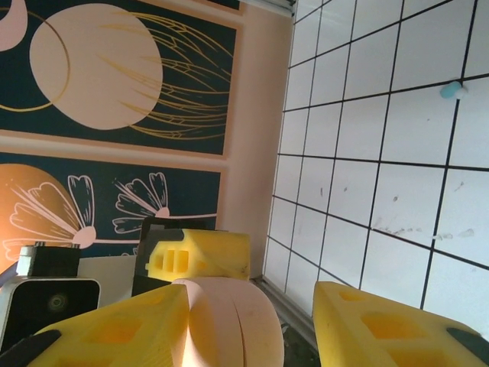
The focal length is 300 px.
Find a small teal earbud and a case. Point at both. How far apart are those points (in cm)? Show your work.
Small teal earbud: at (453, 89), depth ≈ 34.1 cm
Case: at (221, 306), depth ≈ 9.2 cm
Offset across the image ≈ 28.6 cm
Depth offset = 34.1 − 9.2 = 24.9 cm
Straight-line distance = √(offset across the image² + depth offset²) = √(28.6² + 24.9²) = 37.9 cm
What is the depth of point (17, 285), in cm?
14.5
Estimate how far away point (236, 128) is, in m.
0.76
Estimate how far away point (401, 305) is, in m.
0.07
